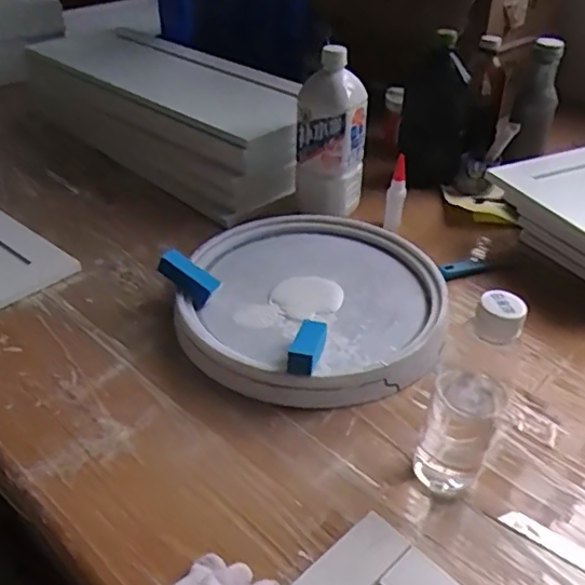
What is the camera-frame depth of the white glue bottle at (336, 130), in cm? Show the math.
Opposite edges: (335, 45), (326, 214)
Real size across the line of sight ≈ 22.2 cm
Size in the image = √((335 - 326)² + (214 - 45)²) = 169 px
Focal length ≈ 620 px
Depth = focal length × real size / size in the image = 620 × 22.2 / 169 = 81.4 cm
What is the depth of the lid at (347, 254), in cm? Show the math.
Opposite edges: (174, 311), (448, 311)
Real size across the line of sight ≈ 30.2 cm
Size in the image = 448 - 174 = 274 px
Depth = focal length × real size / size in the image = 620 × 30.2 / 274 = 68.3 cm
